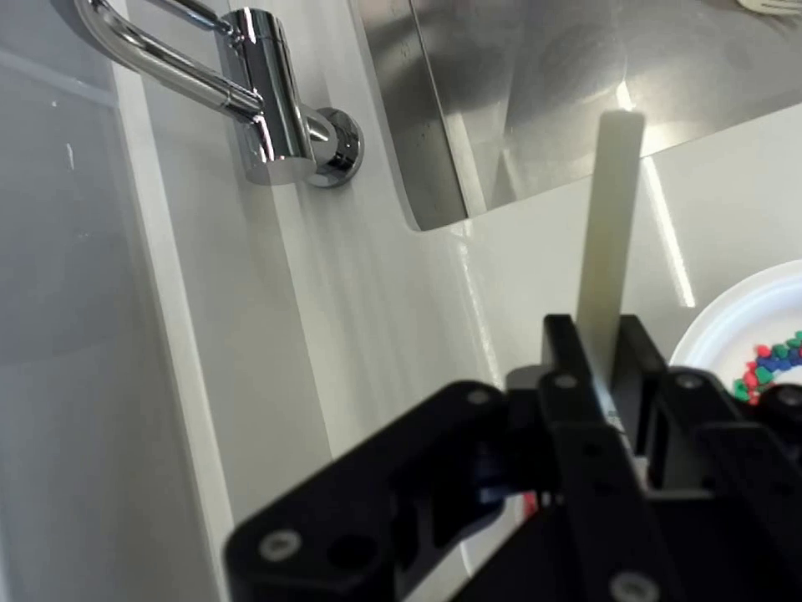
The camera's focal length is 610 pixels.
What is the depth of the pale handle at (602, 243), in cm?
14.6
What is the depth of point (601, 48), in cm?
54.3
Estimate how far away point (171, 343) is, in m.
0.331
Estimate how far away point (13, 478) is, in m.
0.245
